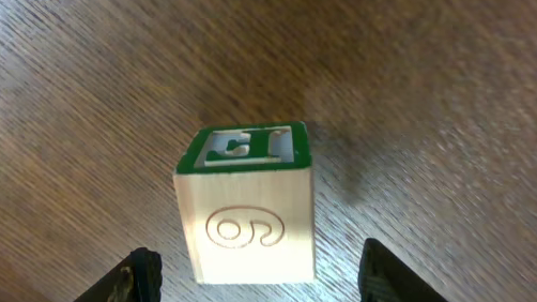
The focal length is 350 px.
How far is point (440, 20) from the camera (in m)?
0.09
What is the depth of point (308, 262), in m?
0.08
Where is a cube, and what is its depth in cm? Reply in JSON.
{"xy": [243, 184], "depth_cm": 7.6}
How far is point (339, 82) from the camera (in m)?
0.09
